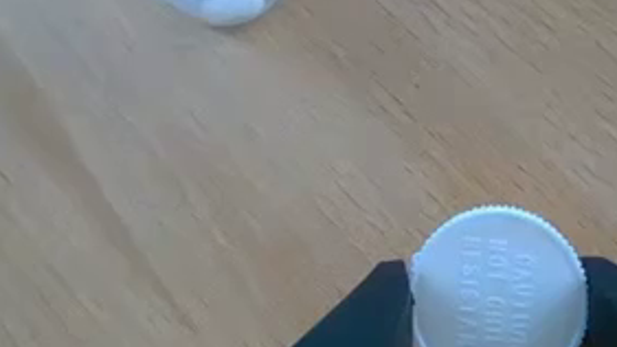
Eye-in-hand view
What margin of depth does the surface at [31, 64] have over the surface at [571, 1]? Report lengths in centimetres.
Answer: 3 cm
